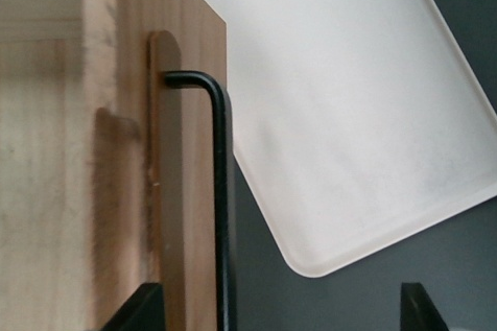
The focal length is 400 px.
how far to the tray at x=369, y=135 from the fingertips
1) 30.6 cm
2) 107.3 cm
3) 70.6 cm
4) 46.4 cm

1

how do i move the hand so it points straight at the handle at x=174, y=78, left/right and up/down
1) 4.9 cm right, 8.2 cm up
2) 4.9 cm left, 8.2 cm up
3) 4.9 cm right, 8.2 cm down
4) 4.9 cm left, 8.2 cm down

2

I'd like the distance from the camera to the handle at x=174, y=78.
1) 18.3 cm
2) 12.2 cm

1

